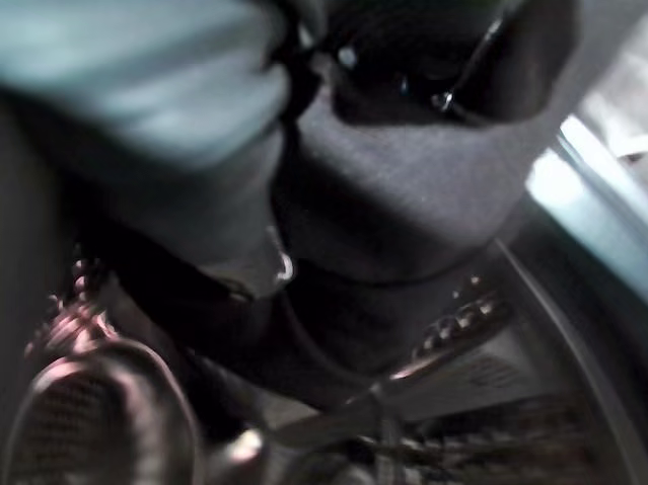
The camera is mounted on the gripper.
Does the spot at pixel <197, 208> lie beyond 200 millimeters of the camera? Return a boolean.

false

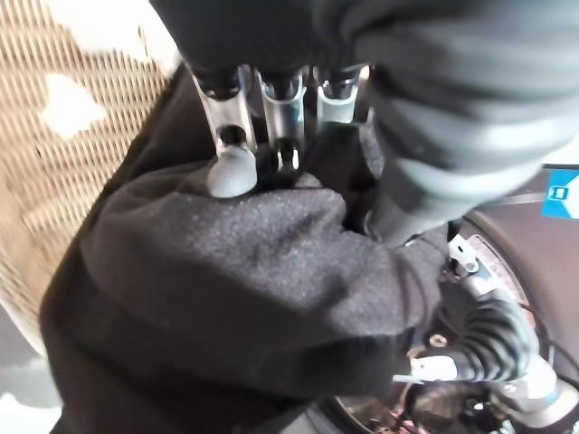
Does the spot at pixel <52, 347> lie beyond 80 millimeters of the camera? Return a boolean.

true

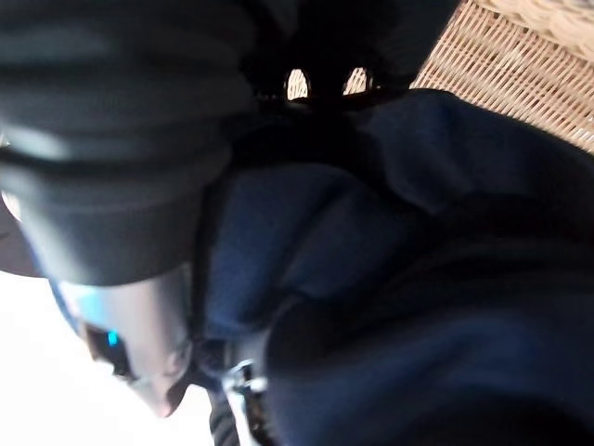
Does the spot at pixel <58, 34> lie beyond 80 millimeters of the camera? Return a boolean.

false

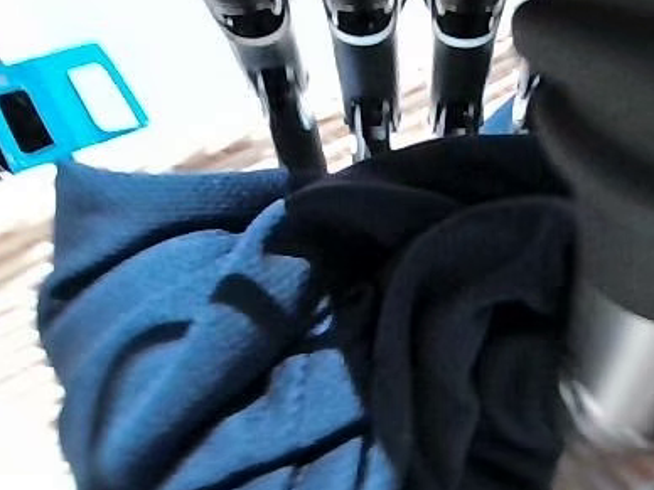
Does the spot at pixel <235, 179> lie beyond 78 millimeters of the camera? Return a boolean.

true

